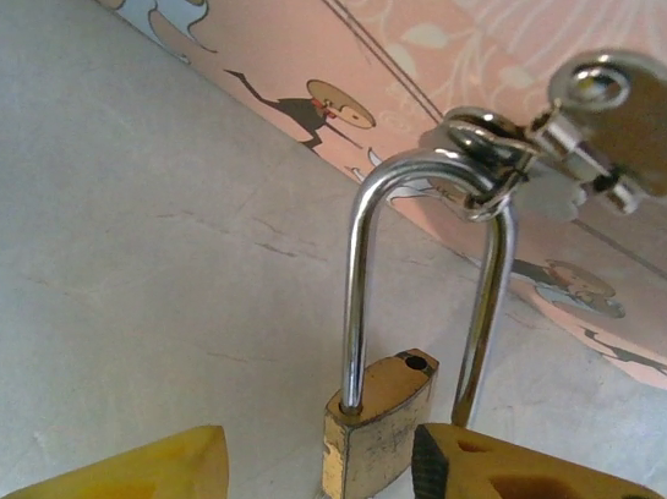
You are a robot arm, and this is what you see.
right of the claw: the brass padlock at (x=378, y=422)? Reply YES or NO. YES.
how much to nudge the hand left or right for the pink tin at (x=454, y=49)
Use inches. Right by 0.5 inches.
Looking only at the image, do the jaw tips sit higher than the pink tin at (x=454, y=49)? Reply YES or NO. NO.
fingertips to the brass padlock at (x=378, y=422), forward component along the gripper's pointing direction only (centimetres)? 0.6 centimetres.
